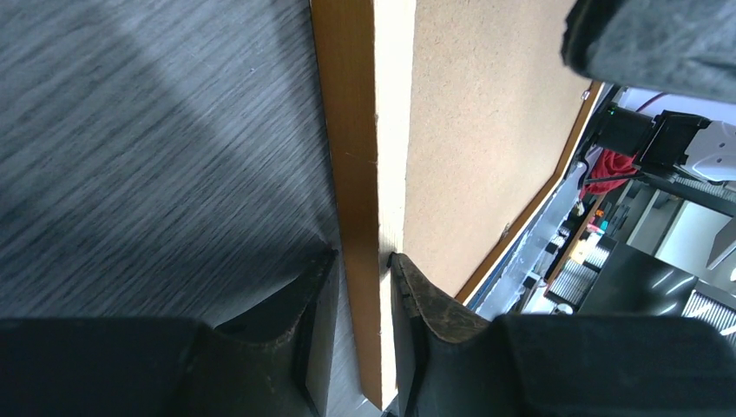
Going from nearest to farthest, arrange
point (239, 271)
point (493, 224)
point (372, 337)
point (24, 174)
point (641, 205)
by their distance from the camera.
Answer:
point (24, 174) → point (239, 271) → point (372, 337) → point (493, 224) → point (641, 205)

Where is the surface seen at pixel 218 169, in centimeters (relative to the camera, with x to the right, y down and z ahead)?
(-3.6, -1.0, 9.0)

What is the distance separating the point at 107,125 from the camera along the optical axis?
6.7cm

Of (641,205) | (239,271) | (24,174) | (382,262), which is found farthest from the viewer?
(641,205)

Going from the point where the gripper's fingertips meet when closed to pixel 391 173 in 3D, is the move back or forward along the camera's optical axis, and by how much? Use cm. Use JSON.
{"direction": "back", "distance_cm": 3.4}

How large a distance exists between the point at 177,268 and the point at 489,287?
47.0cm

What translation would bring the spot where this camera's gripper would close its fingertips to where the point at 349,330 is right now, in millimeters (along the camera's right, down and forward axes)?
(-8, 47, 55)

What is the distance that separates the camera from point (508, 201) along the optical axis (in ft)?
1.050

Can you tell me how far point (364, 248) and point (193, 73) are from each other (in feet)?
0.280

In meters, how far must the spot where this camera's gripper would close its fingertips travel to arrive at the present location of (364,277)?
0.012

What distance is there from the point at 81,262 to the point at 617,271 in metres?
4.155

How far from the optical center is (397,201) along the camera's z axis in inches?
5.03

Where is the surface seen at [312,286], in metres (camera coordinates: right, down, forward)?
(-0.015, 0.021, 0.103)

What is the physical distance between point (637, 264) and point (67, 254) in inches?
167.04

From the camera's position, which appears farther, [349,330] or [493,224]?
[493,224]

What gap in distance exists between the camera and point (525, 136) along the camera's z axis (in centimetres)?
27.0

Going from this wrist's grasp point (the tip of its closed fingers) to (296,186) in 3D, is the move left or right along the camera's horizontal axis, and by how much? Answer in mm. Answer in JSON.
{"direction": "left", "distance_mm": 19}

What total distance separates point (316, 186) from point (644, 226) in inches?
175.44

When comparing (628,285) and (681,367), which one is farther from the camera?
(628,285)

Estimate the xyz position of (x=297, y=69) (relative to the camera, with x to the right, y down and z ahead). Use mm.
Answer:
(-18, -36, 94)

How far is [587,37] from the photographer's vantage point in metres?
0.039

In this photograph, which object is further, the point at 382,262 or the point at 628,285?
the point at 628,285

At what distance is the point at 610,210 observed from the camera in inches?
143.56

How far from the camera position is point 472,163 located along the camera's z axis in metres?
0.211

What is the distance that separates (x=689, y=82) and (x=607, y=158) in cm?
79.5

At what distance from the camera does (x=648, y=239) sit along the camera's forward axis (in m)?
3.588

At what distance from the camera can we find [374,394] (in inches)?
10.21
